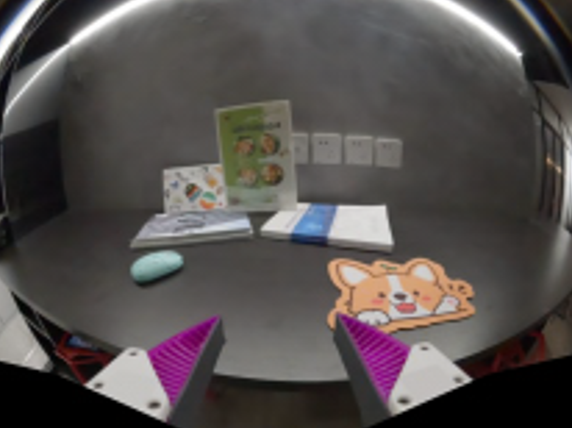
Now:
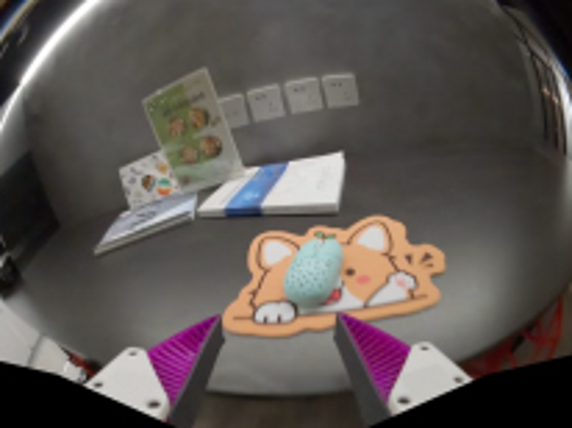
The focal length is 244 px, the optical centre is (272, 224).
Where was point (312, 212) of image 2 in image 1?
[370, 249]
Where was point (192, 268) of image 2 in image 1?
[273, 279]
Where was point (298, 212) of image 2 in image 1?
[360, 247]
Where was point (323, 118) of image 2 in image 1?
[369, 173]
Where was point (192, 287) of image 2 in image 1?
[281, 295]
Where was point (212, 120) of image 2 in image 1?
[281, 150]
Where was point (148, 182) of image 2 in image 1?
[192, 191]
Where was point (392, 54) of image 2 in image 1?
[434, 129]
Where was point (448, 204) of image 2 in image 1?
[468, 255]
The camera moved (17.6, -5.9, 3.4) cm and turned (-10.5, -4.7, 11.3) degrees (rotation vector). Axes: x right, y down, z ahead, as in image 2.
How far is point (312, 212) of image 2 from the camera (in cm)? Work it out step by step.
In image 1: (370, 249)
Lens distortion: too large to triangulate
Depth ≈ 43.0 cm
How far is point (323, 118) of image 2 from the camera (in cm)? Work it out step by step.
In image 1: (369, 173)
Lens distortion: too large to triangulate
Depth ≈ 61.2 cm
